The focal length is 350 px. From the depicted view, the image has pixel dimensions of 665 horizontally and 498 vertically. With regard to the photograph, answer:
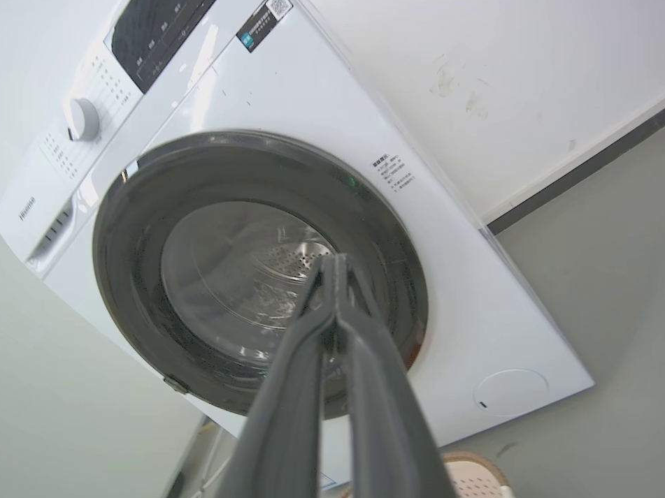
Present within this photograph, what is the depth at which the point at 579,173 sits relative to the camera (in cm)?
94.4

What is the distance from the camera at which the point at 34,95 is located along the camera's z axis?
1.135m

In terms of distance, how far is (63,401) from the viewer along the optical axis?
1160 mm

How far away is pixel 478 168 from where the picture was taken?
97.9 centimetres

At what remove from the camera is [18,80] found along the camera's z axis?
112.0 cm

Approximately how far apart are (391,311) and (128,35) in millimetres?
467

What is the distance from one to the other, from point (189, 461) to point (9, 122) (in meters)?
1.461

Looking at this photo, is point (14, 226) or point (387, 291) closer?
point (387, 291)

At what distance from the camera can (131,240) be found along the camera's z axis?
48.2 cm

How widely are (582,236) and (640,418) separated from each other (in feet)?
1.497

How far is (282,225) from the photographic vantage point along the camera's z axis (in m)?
0.504

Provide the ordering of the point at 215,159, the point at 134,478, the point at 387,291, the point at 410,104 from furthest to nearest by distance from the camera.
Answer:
the point at 134,478
the point at 410,104
the point at 387,291
the point at 215,159

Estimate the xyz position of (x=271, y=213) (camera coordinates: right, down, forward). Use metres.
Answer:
(-0.087, -0.051, 0.486)

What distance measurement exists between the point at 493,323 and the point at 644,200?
0.576m

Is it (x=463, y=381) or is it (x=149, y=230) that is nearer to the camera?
(x=149, y=230)

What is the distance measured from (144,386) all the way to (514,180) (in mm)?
1510

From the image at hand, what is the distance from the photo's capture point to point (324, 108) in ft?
1.269

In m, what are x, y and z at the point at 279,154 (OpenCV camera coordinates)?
(-0.058, -0.102, 0.372)

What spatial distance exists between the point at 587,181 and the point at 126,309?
1138 millimetres

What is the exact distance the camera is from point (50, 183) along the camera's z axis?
19.32 inches

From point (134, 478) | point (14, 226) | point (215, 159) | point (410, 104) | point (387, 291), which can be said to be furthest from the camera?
point (134, 478)

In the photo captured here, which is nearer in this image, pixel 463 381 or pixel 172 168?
pixel 172 168

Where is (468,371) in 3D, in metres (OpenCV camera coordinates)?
(0.213, 0.194, 0.544)
